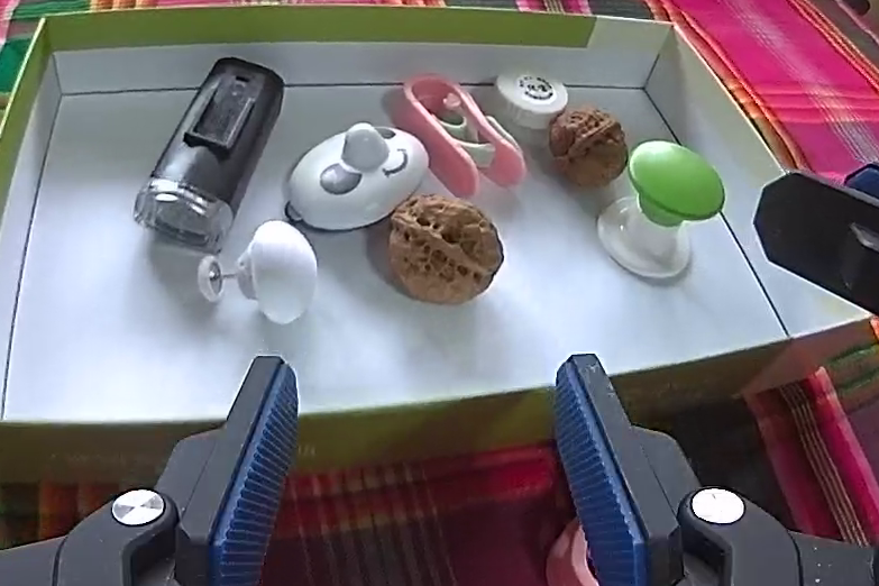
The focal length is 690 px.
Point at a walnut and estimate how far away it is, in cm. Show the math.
Pixel: (446, 257)
Endpoints: (388, 249), (502, 249)
Size in pixels = 502 - 388 = 114 px
Physical size ≈ 3.0 cm
Distance from the camera = focal length * physical size / size in pixels = 690 * 3.0 / 114 = 18.2 cm
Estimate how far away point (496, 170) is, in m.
0.227
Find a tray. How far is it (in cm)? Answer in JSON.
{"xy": [84, 354], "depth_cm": 16.2}
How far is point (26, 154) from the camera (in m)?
0.183
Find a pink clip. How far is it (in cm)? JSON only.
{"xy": [427, 100], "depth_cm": 23.6}
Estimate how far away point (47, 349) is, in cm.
16.0
